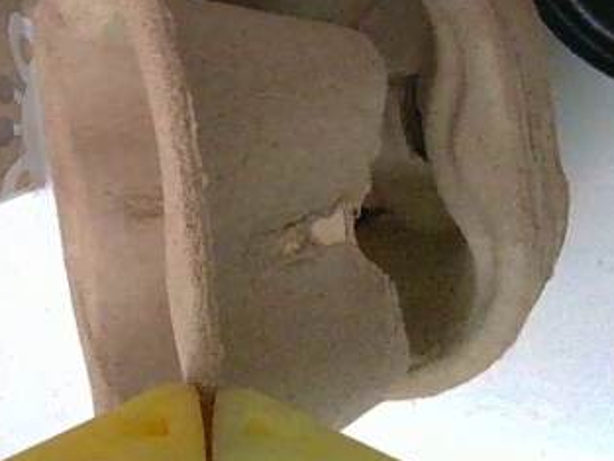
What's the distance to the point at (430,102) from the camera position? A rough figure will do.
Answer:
That's 145 mm.
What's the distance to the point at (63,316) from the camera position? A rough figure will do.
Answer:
That's 315 mm.
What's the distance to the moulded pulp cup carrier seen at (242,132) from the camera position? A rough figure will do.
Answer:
That's 100 mm.
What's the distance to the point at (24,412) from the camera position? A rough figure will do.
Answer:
That's 343 mm.
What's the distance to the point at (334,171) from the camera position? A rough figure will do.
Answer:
That's 118 mm.
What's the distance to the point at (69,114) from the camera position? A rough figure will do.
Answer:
That's 143 mm.
